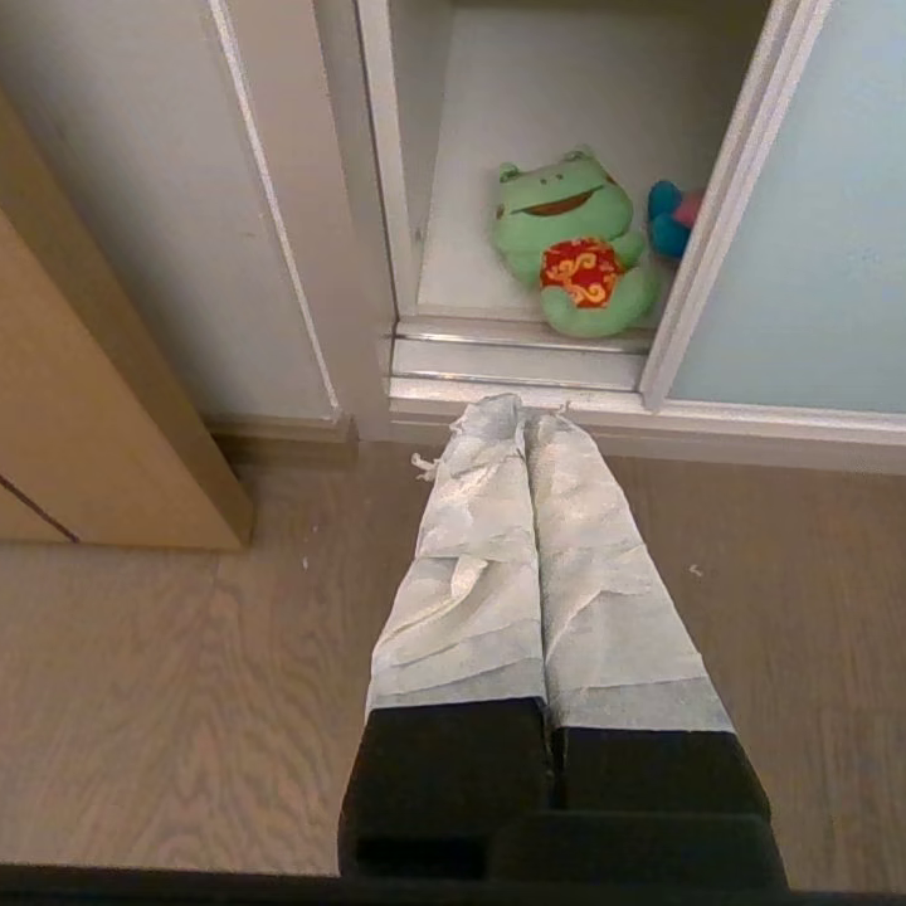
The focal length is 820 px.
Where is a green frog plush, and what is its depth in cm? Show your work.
Pixel: (570, 247)
Endpoints: (530, 171), (627, 326)
Size in pixels = sqrt((627 - 530)**2 + (326 - 171)**2) = 183 px
Actual size ~ 16.8 cm
Distance = focal length * actual size / size in pixels = 820 * 16.8 / 183 = 75.3 cm
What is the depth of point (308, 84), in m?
0.42
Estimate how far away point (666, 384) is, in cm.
70.1
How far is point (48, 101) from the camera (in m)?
0.42
